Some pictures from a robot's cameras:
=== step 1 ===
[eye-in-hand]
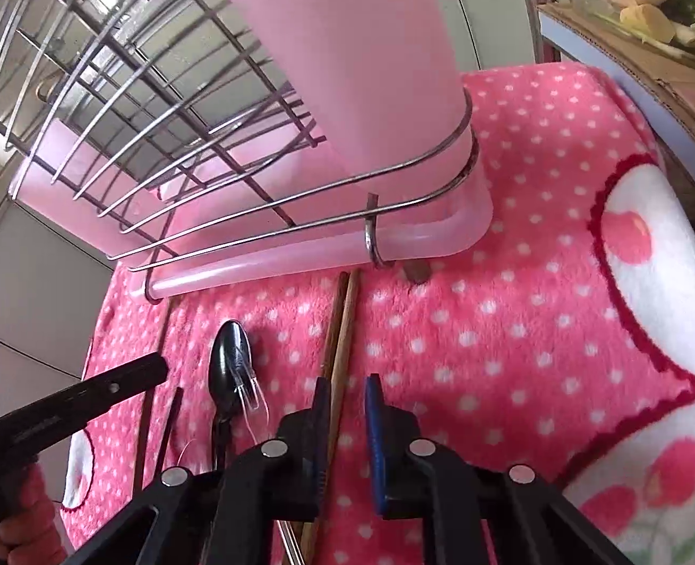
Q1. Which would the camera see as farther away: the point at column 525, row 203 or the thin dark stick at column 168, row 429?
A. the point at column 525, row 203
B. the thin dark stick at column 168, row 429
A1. B

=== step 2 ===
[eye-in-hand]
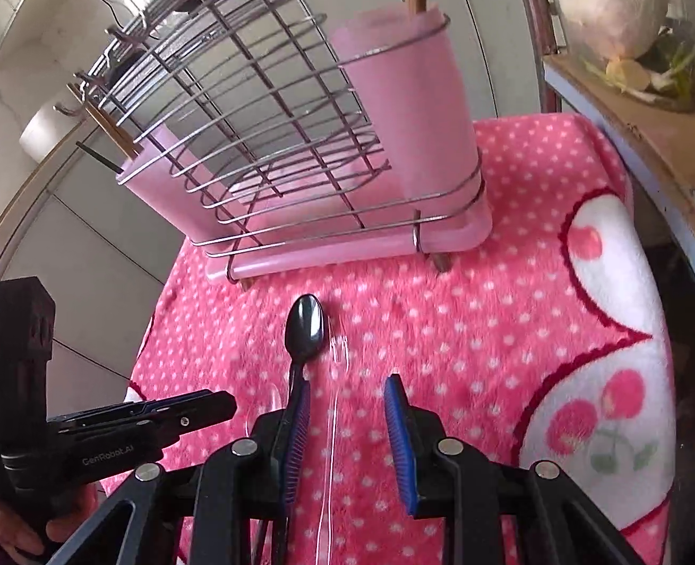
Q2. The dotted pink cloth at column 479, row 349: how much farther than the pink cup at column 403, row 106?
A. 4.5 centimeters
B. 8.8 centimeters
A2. A

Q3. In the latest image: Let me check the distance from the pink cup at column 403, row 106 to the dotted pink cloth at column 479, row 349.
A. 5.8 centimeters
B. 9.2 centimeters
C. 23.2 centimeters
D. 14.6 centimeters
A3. D

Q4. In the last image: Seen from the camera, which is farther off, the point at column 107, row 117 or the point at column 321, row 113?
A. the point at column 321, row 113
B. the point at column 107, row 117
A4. A

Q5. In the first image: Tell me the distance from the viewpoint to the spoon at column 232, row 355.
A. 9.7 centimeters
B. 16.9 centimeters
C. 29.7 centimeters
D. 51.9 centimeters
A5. B

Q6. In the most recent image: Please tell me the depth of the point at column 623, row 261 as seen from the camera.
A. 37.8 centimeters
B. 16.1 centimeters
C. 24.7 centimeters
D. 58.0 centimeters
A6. B

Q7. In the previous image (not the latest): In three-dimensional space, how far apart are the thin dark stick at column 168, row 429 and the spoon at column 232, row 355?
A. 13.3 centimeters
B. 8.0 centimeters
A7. B

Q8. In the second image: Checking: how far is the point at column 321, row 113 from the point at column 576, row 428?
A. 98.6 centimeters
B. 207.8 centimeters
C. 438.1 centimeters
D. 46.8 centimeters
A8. A

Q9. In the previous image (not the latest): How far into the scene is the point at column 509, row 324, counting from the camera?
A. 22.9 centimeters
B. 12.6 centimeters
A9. B

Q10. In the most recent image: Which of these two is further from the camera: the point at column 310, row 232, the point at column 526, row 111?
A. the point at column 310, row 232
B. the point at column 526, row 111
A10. B

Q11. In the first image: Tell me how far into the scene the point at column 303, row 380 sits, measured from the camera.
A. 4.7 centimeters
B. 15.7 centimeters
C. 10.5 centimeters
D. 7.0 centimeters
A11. B

